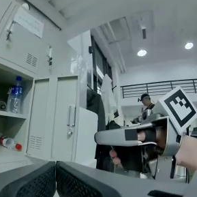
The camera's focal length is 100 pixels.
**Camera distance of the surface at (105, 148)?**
About 1507 mm.

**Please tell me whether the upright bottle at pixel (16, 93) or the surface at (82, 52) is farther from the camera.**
The surface at (82, 52), I'd say.

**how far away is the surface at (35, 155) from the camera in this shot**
396 mm.

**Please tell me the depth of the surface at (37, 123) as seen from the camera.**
440 mm or so.

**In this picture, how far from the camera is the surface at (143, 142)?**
170 mm, roughly.

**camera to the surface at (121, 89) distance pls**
Close to 7274 mm.

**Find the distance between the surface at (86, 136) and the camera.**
Roughly 922 mm from the viewpoint.

